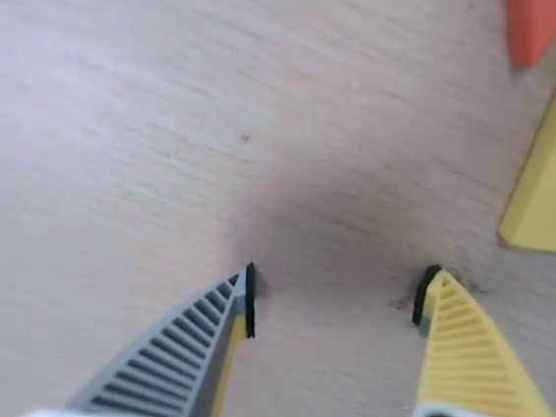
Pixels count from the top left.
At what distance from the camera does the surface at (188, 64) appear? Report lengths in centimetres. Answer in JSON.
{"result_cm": 8.7}
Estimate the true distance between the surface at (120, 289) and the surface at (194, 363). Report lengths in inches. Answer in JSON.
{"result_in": 1.5}
